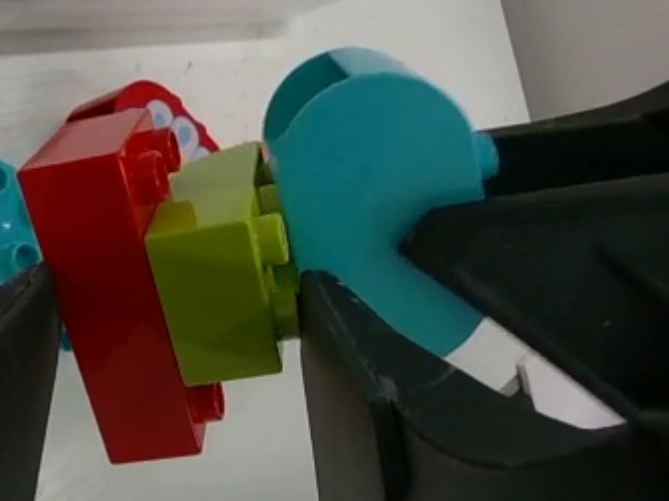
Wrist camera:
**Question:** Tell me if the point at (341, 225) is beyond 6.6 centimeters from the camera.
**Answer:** Yes

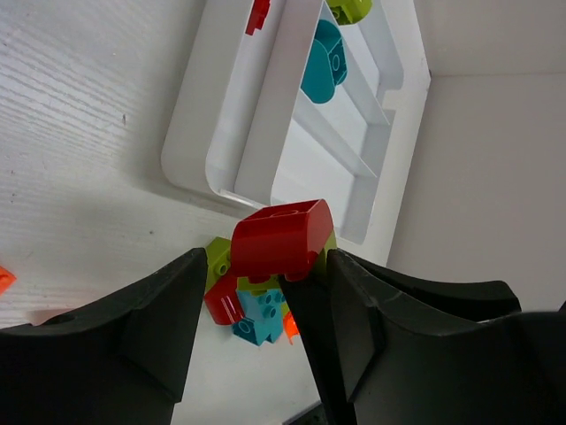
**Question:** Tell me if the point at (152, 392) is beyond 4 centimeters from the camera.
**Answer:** Yes

